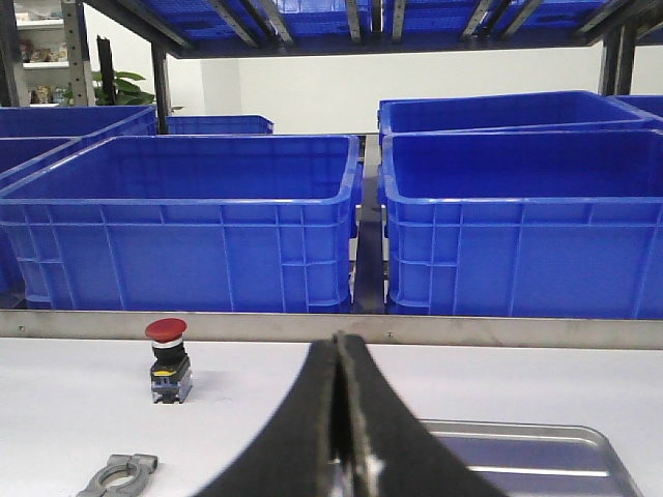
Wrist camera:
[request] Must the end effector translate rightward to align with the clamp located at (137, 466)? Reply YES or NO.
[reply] NO
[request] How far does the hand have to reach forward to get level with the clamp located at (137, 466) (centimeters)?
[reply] Estimated 21.5 cm.
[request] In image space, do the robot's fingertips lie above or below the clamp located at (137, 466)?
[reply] The robot's fingertips appear above the clamp located at (137, 466) in the image.
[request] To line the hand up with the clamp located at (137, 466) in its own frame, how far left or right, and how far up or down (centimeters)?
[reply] It's 15.4 cm left and 23.9 cm down.
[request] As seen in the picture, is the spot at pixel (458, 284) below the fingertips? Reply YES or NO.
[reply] NO.
